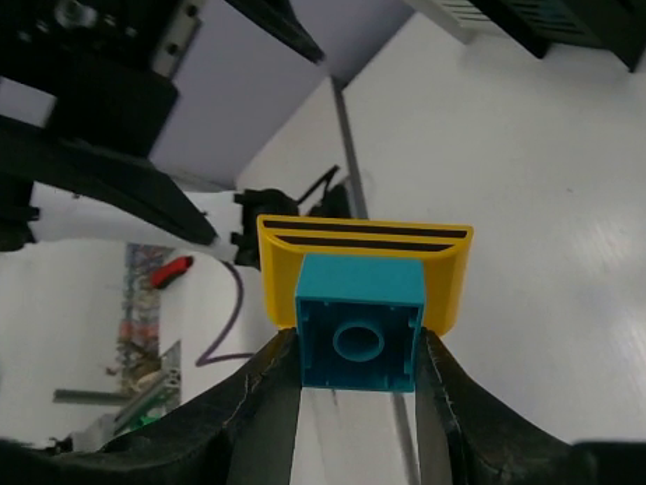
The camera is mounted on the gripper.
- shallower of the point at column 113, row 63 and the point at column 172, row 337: the point at column 113, row 63
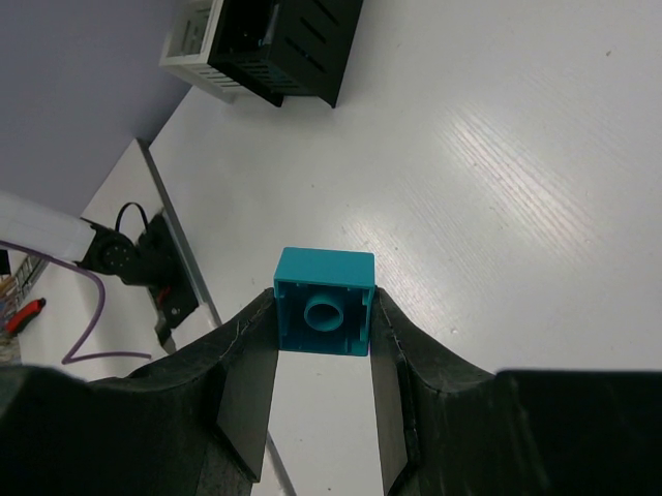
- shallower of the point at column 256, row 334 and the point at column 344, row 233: the point at column 256, row 334
